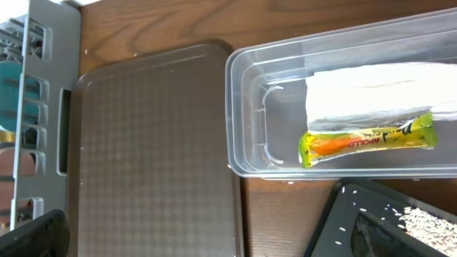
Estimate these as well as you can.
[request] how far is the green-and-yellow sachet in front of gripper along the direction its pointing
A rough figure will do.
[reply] Approx. 20 centimetres
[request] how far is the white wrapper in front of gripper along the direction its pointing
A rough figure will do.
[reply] Approx. 22 centimetres
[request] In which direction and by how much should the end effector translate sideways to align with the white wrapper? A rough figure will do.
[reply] Right 20 centimetres
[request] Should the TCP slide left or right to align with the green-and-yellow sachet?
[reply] Right
